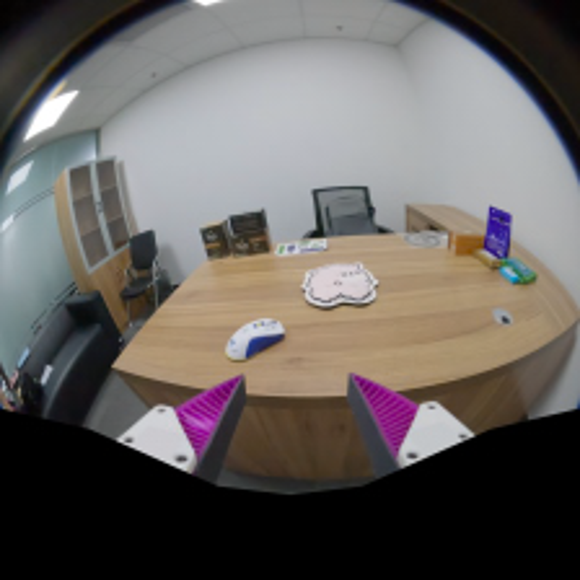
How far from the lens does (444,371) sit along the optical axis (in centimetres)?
29.2

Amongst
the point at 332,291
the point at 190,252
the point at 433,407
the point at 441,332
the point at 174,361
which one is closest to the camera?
the point at 433,407

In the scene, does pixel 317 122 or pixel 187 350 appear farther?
pixel 317 122

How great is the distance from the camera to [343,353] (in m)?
0.383

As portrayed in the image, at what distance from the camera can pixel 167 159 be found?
1.890 metres

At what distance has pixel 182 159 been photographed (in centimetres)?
188.9

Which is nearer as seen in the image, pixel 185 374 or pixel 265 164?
pixel 185 374

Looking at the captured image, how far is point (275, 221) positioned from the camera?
83.65 inches

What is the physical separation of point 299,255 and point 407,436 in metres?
0.781

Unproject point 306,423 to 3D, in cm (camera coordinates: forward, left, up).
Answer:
(37.8, -3.1, -25.6)

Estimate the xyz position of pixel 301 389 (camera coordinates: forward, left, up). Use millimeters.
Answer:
(329, -17, -156)

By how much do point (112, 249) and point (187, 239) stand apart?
3.267 feet

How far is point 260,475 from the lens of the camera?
30.36 inches

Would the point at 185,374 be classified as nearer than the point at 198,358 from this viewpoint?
Yes

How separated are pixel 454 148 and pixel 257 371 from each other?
92.42 inches

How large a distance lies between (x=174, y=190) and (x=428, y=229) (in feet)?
7.914

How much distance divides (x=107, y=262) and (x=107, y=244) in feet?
0.742

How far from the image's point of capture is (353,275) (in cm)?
61.8

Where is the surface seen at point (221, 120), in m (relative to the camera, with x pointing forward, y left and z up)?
(1.650, 0.668, 1.632)

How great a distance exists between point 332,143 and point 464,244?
61.19 inches

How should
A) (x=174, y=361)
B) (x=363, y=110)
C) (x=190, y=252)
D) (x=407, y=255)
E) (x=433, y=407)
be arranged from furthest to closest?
(x=190, y=252) > (x=363, y=110) > (x=407, y=255) > (x=174, y=361) > (x=433, y=407)

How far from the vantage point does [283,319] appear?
1.640ft

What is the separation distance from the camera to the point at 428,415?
8.0 cm
